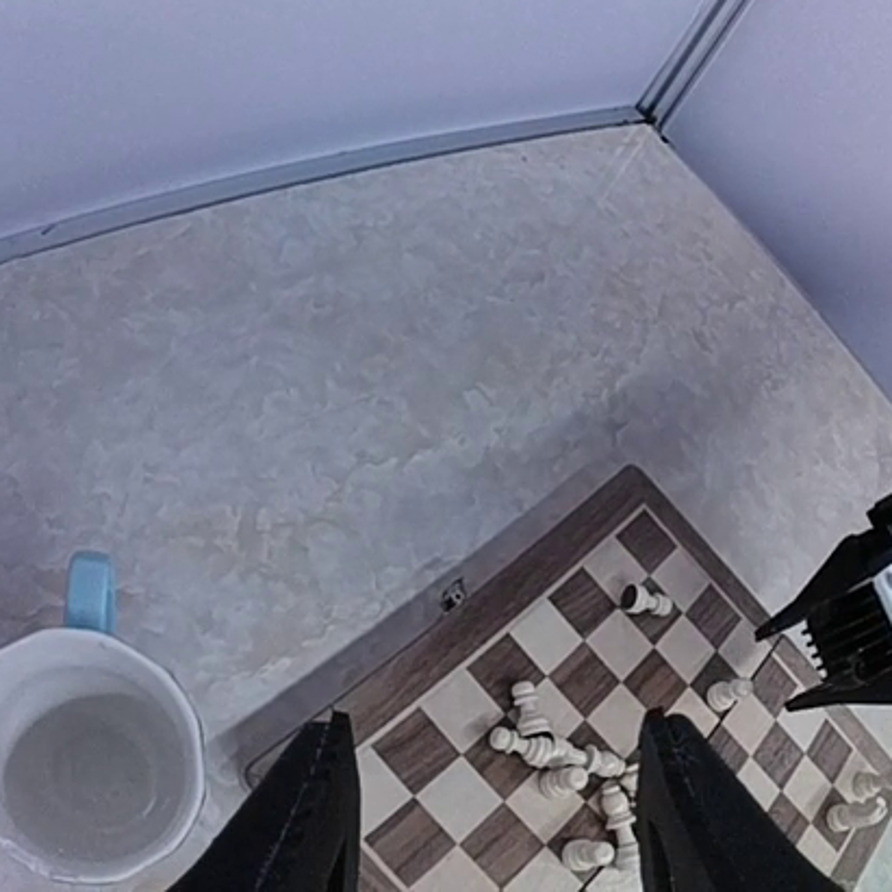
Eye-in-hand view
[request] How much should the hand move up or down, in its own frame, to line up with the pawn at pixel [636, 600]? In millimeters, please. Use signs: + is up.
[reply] -193
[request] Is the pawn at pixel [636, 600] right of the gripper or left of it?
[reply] right
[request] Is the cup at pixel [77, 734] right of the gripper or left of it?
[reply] left
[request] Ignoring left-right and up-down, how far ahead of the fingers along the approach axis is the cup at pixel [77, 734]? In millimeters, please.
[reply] 111
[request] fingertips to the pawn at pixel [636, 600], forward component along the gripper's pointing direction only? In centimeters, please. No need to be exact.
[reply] 23
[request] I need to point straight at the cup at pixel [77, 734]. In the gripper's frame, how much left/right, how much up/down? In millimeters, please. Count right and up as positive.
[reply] [-172, -166]
